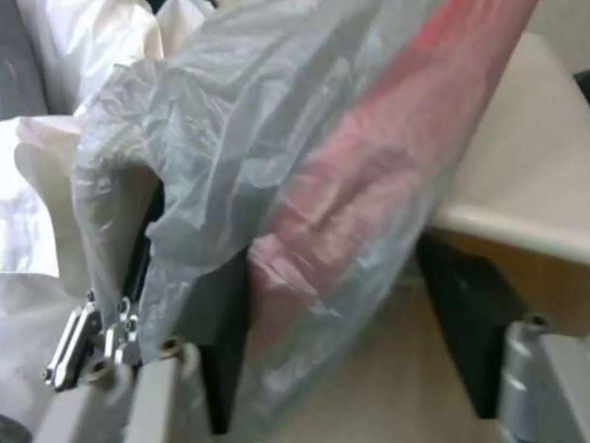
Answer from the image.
Query: Who is nearer to the camera, the surface at x=54, y=222 or the surface at x=22, y=349?
Result: The closer one is the surface at x=54, y=222.
Query: How far is the surface at x=39, y=350 from me, looking through this camera?
Result: Estimated at 446 mm.
Query: I'm wondering how far the surface at x=39, y=350 is from the surface at x=43, y=228.
Result: About 149 mm, straight-line.
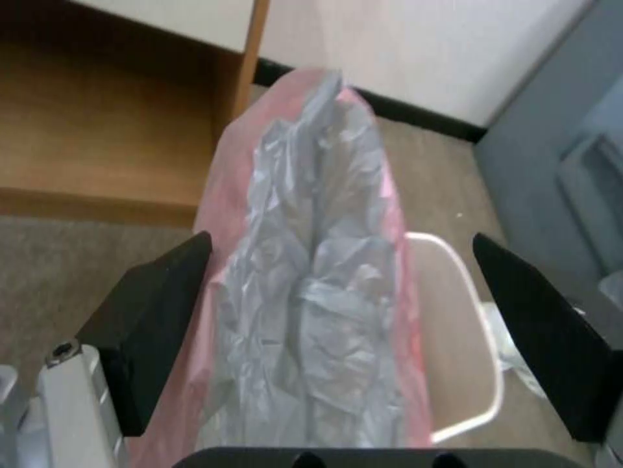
Query: How far is the surface at x=126, y=68 from me, looking through this camera?
Result: Estimated at 525 mm.
Query: I'm wondering how far the surface at x=536, y=154 is from the surface at x=483, y=108.
Result: About 181 mm, straight-line.
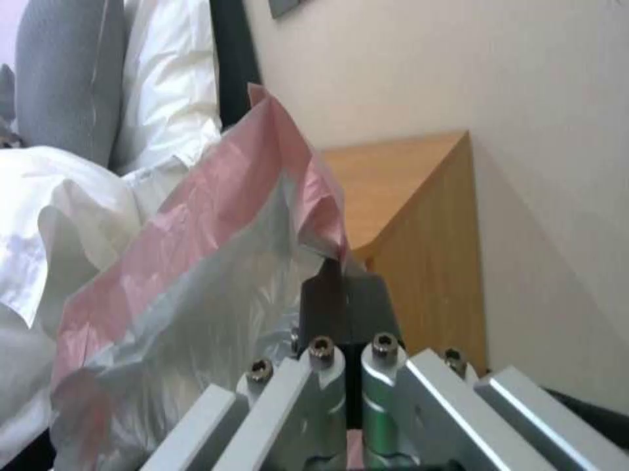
Query: How far is the surface at x=449, y=25 from me, looking through this camera?
Result: Estimated at 503 mm.
Query: I'm wondering how far the surface at x=358, y=238 is from the surface at x=595, y=66.
Result: About 373 mm, straight-line.
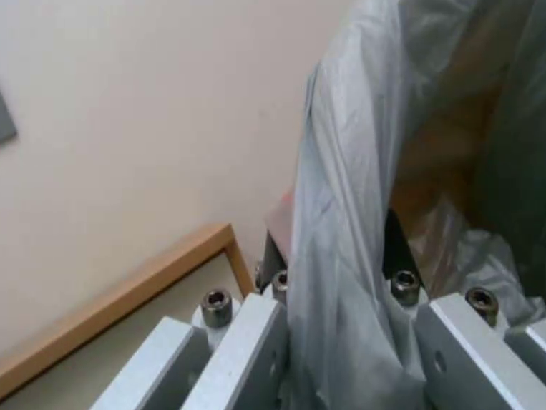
Query: How far is the surface at x=143, y=319 from me, looking through this camera?
Result: Estimated at 317 mm.
Query: I'm wondering how far the surface at x=34, y=391 is from the surface at x=66, y=129.
Result: About 410 mm, straight-line.
